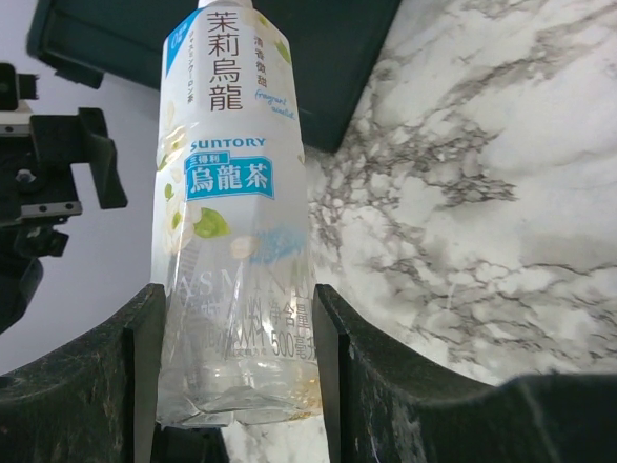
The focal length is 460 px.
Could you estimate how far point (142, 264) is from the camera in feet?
2.64

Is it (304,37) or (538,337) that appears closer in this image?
(538,337)

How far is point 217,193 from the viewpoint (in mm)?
151

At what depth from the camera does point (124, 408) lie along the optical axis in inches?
3.40

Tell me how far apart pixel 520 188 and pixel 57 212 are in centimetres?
33.6

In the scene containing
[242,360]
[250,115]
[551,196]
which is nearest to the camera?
[242,360]

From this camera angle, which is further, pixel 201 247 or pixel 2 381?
pixel 201 247

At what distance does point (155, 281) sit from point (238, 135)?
0.195 ft

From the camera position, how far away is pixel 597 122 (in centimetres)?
26.4

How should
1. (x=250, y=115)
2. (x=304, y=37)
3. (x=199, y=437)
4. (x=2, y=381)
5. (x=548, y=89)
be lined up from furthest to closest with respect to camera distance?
(x=199, y=437), (x=304, y=37), (x=548, y=89), (x=250, y=115), (x=2, y=381)

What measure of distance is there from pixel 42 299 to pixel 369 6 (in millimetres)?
696

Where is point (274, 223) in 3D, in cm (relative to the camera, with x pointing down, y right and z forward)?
(-0.3, -1.2, 15.2)

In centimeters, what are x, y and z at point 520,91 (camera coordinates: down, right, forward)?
(-9.5, 14.3, 32.4)

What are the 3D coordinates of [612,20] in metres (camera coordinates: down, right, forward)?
(-0.121, 0.173, 0.278)

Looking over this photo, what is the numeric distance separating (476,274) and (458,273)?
0.01 m

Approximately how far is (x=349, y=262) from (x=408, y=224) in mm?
85

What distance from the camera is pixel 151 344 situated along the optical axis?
10.9cm

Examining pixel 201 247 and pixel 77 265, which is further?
pixel 77 265

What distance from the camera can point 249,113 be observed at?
0.553ft

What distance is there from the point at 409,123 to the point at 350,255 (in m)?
0.14

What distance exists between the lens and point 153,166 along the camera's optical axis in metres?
0.77

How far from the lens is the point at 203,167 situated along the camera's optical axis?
0.510ft

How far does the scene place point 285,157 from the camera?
0.17 m
